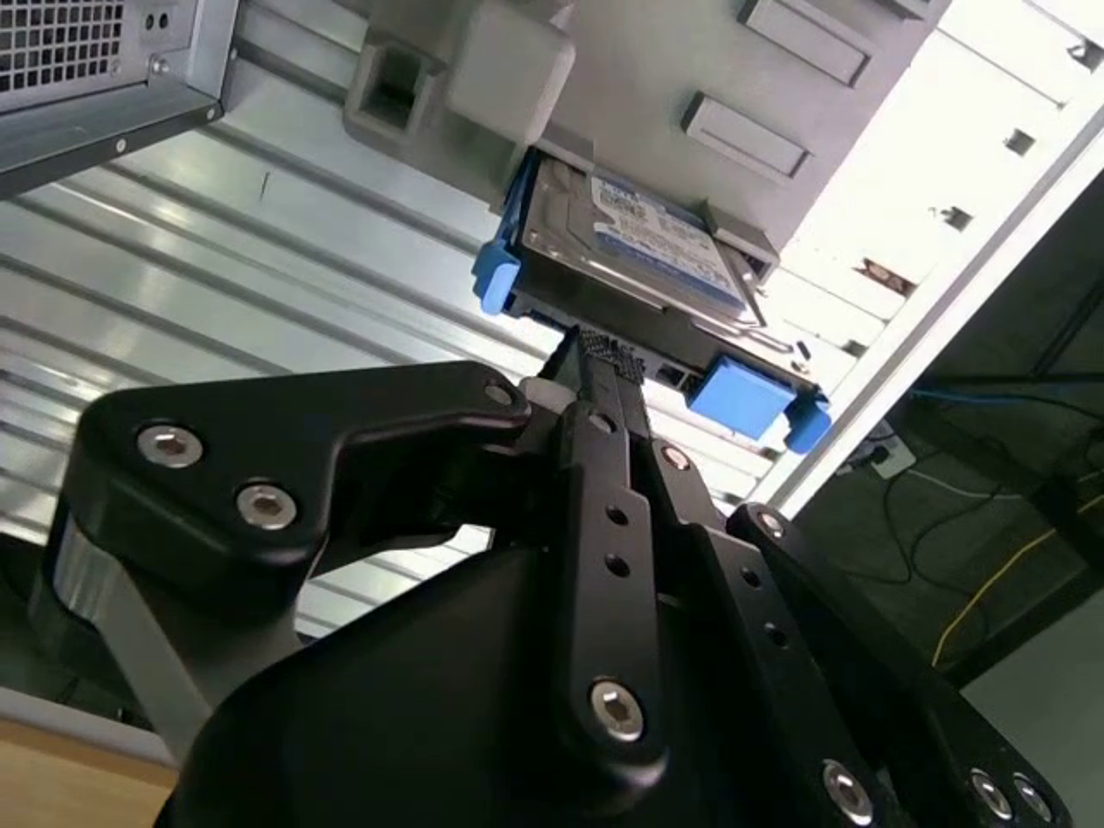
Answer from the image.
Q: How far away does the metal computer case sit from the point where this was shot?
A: The distance between the lens and the metal computer case is 23.8 centimetres.
